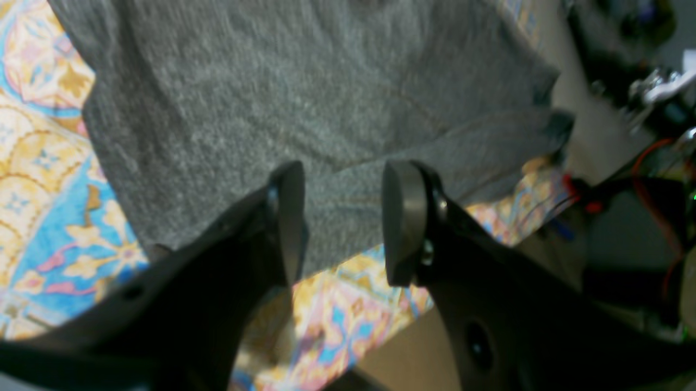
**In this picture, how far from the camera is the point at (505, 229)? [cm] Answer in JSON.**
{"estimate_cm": 43.0}

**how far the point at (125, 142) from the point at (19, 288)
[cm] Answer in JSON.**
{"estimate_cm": 10.0}

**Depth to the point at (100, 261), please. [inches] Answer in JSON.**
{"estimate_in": 7.1}

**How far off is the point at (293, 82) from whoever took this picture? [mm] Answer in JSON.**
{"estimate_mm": 259}

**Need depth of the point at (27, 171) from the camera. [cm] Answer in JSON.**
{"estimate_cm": 16.7}

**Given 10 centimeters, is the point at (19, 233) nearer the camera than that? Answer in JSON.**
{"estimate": false}

